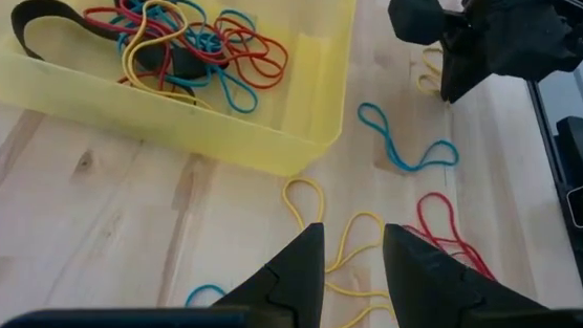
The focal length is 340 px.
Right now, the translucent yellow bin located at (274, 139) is 13 cm from the gripper tips.
